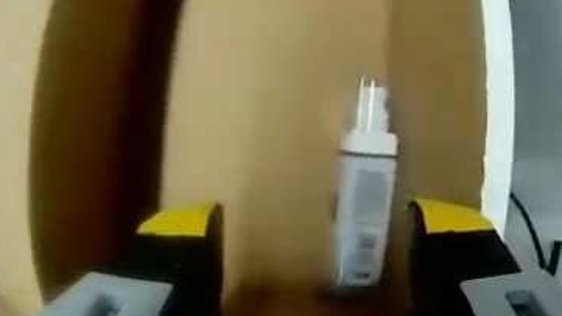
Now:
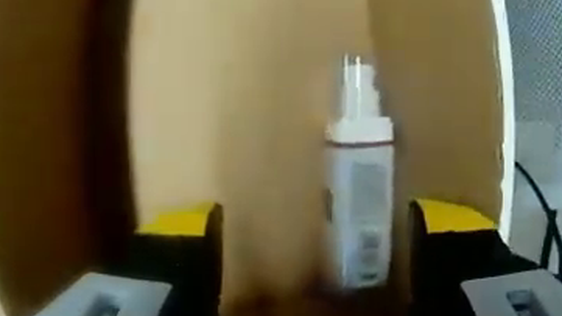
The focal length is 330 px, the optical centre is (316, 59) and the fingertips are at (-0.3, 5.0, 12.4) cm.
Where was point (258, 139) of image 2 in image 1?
[280, 144]
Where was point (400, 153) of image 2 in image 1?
[402, 166]
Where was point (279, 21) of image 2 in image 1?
[308, 43]
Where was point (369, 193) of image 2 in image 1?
[371, 198]
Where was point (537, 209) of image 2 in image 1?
[528, 241]
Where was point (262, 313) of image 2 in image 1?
[264, 302]
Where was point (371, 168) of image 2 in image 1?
[375, 176]
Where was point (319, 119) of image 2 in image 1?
[334, 132]
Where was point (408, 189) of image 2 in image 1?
[406, 196]
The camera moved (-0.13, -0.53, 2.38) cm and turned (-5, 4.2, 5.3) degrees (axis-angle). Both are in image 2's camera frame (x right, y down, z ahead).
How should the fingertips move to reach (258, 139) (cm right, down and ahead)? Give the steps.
Same point in image 1: (280, 144)
Lens distortion: small
With the camera's turn undone = (280, 144) rotated by (5, -4.2, -5.3) degrees = (263, 119)
Disparity in y = 119 − 139 = -20 px
Pixels from centre = 119 − 59 = 60 px
Depth = (focal length × move down − pixels from centre × move ahead) ÷ disparity = (330 × (-0.53) − 60 × 2.38) ÷ (-20) = (-174.9 − 142.8) ÷ (-20) = -317.7 ÷ (-20) = 15.9 cm
Right of the camera ≈ -2.9 cm
Down from the camera ≈ 4.0 cm
Offset = (right, down, depth) − fingertips = (-2.9, 4.0, 15.9) − (-0.3, 5.0, 12.4) = (-2.6, -1.0, 3.5) cm
Would closing now pinch that exact spot? no
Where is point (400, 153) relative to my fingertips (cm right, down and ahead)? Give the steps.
Same point in image 1: (402, 166)
Lens distortion: too large to triangulate
Depth by eye ≈ 13.8 cm
Right of the camera ≈ 3.7 cm
Down from the camera ≈ 4.2 cm
Offset = (right, down, depth) − fingertips = (3.7, 4.2, 13.8) − (-0.3, 5.0, 12.4) = (4.0, -0.8, 1.4) cm
Would closing now pinch that exact spot? maybe
